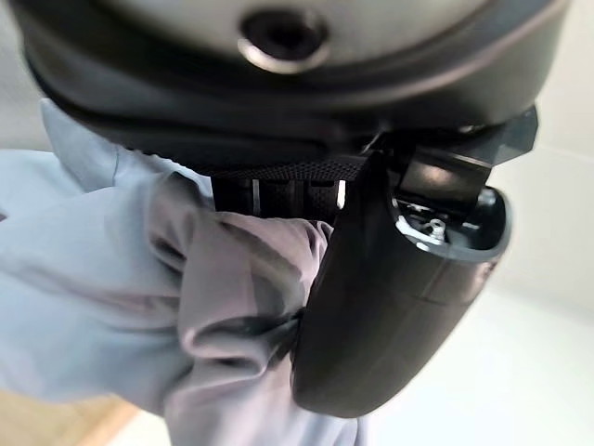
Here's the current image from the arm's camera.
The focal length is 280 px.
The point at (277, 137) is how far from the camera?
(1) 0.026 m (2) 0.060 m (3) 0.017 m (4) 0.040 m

2

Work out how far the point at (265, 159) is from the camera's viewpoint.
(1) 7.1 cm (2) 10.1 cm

1

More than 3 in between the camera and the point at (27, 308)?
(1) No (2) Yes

2

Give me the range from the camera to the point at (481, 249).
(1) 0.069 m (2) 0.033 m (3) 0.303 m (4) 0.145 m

1

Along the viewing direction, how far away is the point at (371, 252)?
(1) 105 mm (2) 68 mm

2

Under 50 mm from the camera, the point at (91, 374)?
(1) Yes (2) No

2

